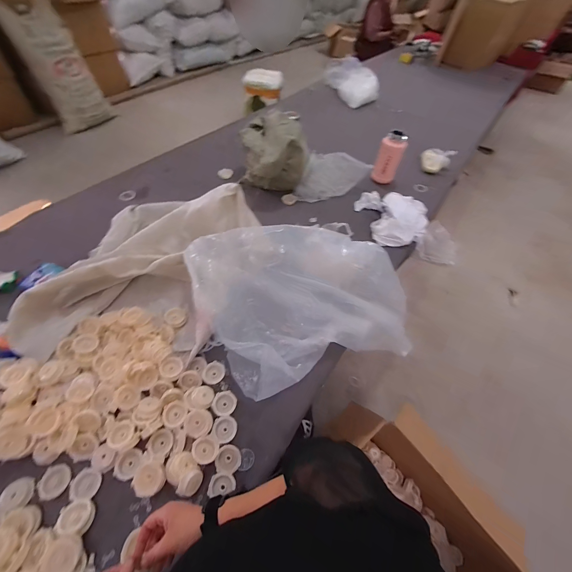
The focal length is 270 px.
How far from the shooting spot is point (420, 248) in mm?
2106

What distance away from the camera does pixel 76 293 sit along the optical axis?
75.9 centimetres

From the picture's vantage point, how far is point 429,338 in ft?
6.809

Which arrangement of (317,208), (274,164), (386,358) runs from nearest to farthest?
(274,164) < (317,208) < (386,358)

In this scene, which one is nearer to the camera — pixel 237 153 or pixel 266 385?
pixel 266 385

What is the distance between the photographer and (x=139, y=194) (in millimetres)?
1116

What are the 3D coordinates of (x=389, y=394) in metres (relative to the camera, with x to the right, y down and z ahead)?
(0.568, 0.592, 1.479)

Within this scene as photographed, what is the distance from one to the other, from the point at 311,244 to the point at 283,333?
279mm

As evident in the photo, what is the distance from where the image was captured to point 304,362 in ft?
2.404

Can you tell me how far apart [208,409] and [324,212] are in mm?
879

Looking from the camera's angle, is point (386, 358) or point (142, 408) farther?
point (386, 358)

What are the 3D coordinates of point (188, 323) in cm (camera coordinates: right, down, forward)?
(-28.3, 10.9, 78.8)

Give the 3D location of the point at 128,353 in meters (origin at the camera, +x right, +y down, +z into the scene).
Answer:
(-0.411, 0.177, 0.707)

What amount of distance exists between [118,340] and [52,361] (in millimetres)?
141

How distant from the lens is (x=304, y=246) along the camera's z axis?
0.821 metres

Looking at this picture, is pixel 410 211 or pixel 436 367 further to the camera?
pixel 436 367

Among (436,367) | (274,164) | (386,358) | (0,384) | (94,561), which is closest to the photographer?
(94,561)

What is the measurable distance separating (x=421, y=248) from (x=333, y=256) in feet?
5.157

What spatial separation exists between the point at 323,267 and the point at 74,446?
74.0 cm

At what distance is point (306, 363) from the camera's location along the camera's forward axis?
73.3cm

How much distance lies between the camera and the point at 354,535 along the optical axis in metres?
0.299

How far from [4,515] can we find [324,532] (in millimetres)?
628

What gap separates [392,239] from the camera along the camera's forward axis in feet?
3.318
